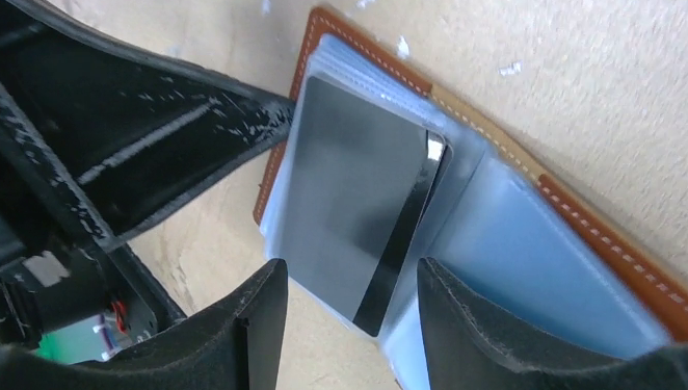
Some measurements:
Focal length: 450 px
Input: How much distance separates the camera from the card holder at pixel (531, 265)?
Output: I'd estimate 12.5 centimeters.
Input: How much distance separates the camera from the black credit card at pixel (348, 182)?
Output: I'd estimate 15.7 centimeters.
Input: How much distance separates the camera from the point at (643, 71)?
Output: I'd estimate 10.1 centimeters.
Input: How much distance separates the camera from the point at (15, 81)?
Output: I'd estimate 12.6 centimeters.
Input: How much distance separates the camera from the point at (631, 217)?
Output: I'd estimate 10.9 centimeters.
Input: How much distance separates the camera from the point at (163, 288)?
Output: I'd estimate 34.5 centimeters.
